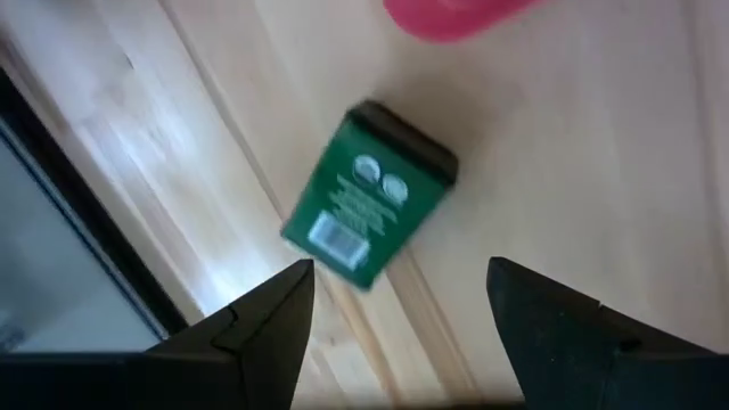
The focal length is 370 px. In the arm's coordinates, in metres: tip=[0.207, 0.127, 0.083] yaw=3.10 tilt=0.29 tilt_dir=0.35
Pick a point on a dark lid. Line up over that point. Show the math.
Dark lid: pixel (403, 138)
Going straight down, the gripper lands at: (429, 191)
Error right in the image ~ -0.014 m
Error up in the image ~ 0.020 m
Image right, in the arm's axes = (cos(yaw), sin(yaw)) = (cos(3.10), sin(3.10)) = (-0.999, 0.042)
Image up, in the arm's axes = (-sin(yaw), cos(yaw)) = (-0.042, -0.999)
Move = error right * image right + error up * image up = -0.014 * (-0.999, 0.042) + 0.020 * (-0.042, -0.999) = (0.013, -0.021) m
New position = tip + move = (0.207, 0.127) + (0.013, -0.021) = (0.220, 0.106) m
Length of the move = sqrt(0.013**2 + (-0.021)**2) = 0.025 m
Lined up before moving (within 0.02 m)? 0.025 >= 0.02, so no
